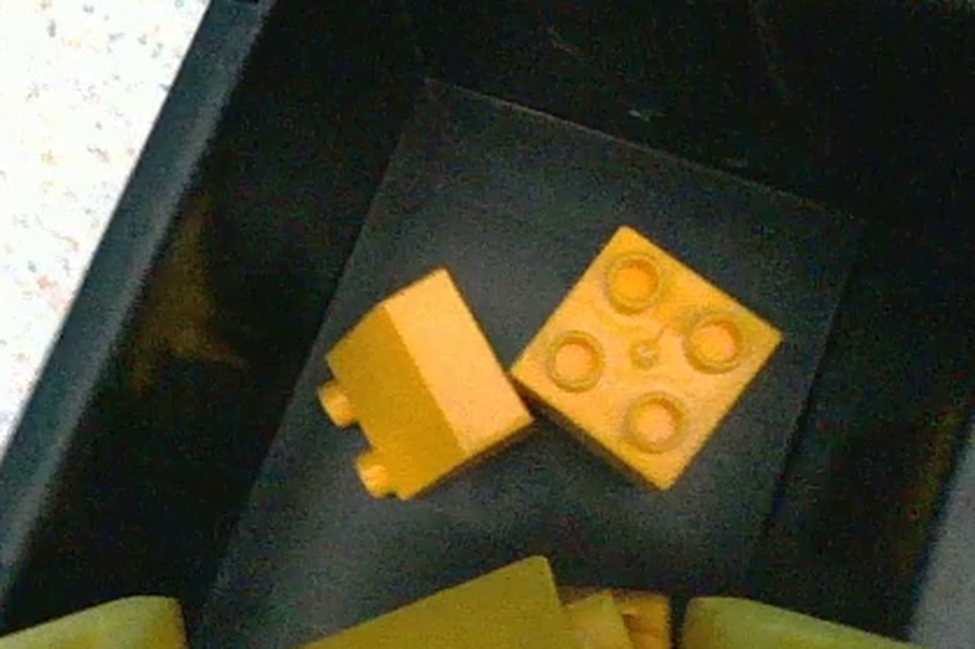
Query: Which way across the photo must the black bin at [492, 43] be dragged so that it reaches the yellow brick at [641, 361]? Answer right or left. Format: JSON
Result: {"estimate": "right"}
Query: Is the yellow brick at [641, 361] too wide to fit between gripper fingers that open to 17 mm? Format: JSON
Result: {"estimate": true}
Query: The yellow brick at [641, 361] won't move. To reach it, does the black bin at [492, 43] go up or down in the image? Format: JSON
Result: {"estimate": "down"}
